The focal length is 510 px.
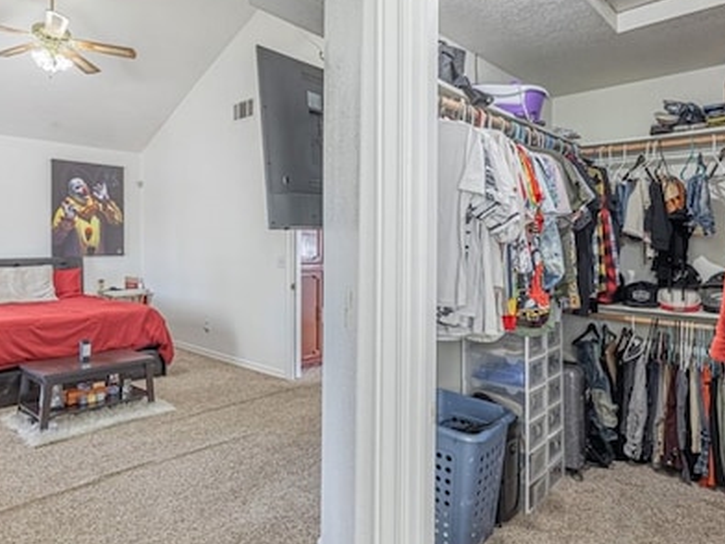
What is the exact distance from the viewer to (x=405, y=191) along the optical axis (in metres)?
1.19

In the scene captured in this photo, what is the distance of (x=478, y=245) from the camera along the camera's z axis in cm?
197

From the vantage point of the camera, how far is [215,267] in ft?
17.3

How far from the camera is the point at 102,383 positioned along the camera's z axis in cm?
358

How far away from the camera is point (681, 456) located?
2764 mm

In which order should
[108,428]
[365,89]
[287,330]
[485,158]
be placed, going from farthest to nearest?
[287,330] → [108,428] → [485,158] → [365,89]

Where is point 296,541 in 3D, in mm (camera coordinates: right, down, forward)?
(-285, 1119, 2157)

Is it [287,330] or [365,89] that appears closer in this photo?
[365,89]

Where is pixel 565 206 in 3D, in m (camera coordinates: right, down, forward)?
(0.92, -0.31, 2.41)

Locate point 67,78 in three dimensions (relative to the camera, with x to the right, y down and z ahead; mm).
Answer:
(-2873, -1879, 4614)

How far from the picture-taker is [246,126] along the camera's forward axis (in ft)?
15.8

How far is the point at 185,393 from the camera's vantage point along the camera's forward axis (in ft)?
13.4

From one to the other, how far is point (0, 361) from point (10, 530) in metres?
1.91

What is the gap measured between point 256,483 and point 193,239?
3.52 meters

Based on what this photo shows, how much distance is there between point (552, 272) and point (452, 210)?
0.71m

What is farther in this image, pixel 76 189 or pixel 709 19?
pixel 76 189

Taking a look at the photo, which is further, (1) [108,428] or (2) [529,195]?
(1) [108,428]

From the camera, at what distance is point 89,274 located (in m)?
5.84

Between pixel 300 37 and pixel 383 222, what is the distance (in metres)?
3.75

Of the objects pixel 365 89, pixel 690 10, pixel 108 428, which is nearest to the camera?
pixel 365 89

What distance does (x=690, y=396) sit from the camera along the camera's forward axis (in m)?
2.76

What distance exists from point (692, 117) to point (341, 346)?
254 cm

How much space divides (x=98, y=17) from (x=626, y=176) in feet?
13.7
